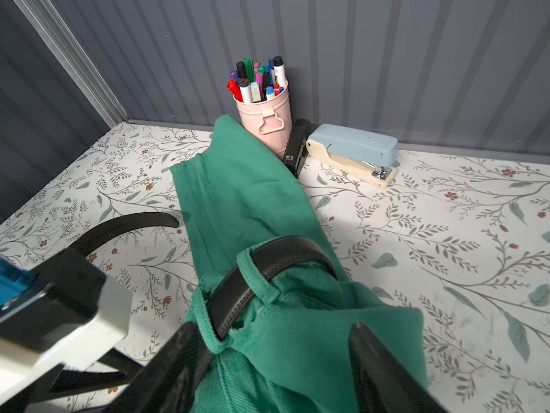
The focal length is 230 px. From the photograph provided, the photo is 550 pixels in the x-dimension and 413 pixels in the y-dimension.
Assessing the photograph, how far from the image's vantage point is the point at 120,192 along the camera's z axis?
0.470m

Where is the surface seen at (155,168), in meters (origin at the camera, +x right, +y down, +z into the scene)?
(-0.258, -0.077, 0.498)

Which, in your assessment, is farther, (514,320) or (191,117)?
(191,117)

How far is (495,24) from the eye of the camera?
0.916 feet

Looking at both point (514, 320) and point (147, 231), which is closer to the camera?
point (514, 320)

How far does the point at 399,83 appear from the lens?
365 millimetres

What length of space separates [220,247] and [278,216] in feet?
0.310

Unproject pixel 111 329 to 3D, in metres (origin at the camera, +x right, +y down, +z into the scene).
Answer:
(-0.082, 0.057, 0.117)

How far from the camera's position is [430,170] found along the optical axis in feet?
1.184

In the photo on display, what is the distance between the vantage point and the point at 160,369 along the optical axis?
0.065 meters

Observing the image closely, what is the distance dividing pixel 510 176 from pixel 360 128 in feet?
0.757

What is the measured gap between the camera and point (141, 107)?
642 millimetres

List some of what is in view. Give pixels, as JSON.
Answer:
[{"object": "bunched waistband", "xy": [295, 350]}]

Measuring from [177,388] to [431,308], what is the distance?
10.97 inches

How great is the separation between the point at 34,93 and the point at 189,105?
1.132ft

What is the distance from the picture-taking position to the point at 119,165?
53.0 cm

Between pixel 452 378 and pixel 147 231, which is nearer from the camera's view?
pixel 452 378

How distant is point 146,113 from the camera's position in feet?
2.142
